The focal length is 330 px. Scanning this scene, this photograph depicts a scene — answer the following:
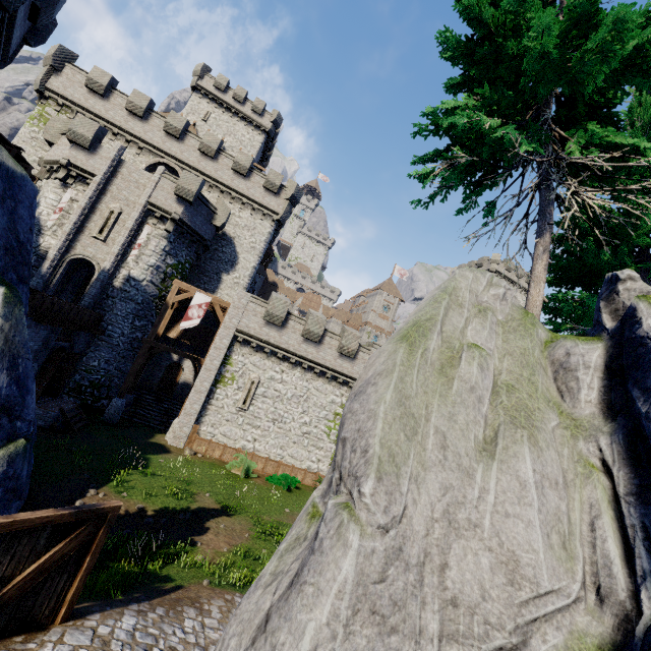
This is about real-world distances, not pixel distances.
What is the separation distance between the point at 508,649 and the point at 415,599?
1.76 ft

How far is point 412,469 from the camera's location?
2.28 m

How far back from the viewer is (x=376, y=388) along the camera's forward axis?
108 inches

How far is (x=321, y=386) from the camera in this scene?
2434cm

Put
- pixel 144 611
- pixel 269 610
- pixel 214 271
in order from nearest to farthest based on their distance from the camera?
pixel 269 610
pixel 144 611
pixel 214 271

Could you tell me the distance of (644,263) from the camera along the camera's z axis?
29.0ft

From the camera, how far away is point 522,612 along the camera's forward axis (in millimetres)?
1860

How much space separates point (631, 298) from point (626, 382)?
113 cm

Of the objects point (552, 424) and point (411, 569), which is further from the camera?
point (552, 424)

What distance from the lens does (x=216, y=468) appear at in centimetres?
1927

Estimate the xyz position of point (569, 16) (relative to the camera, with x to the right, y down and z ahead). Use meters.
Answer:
(4.19, -5.31, 5.59)

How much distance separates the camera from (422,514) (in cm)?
212

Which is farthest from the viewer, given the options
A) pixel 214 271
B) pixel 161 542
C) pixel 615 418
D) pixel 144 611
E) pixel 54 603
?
pixel 214 271

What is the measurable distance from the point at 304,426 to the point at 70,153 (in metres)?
24.2

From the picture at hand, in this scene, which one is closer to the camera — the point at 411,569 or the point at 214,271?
the point at 411,569

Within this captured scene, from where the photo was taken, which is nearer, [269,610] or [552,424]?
[269,610]

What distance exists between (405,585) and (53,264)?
86.2ft

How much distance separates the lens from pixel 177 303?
2439 centimetres

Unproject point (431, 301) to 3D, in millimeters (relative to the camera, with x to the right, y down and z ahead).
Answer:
(1297, -292, 3971)

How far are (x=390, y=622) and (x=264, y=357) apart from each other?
21626 millimetres

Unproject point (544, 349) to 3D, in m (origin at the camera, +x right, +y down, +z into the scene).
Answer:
(2.58, 0.28, 3.82)

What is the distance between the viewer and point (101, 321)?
69.8ft

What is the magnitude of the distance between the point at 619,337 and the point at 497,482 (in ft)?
7.01
